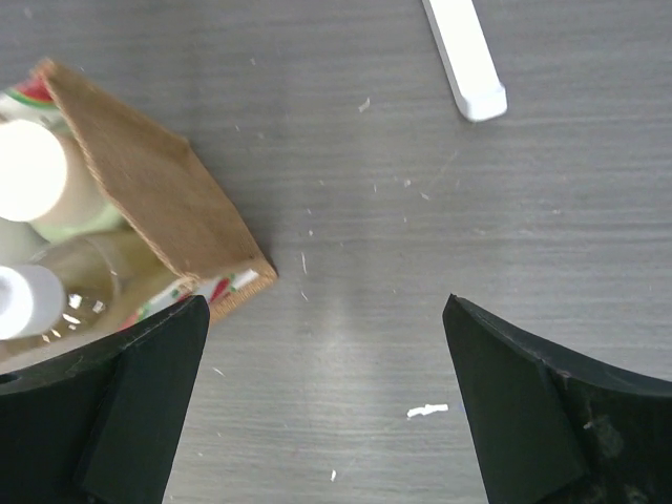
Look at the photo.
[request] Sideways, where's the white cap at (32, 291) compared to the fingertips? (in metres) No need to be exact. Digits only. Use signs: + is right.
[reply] -0.12
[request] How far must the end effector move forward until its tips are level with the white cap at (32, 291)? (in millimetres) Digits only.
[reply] 14
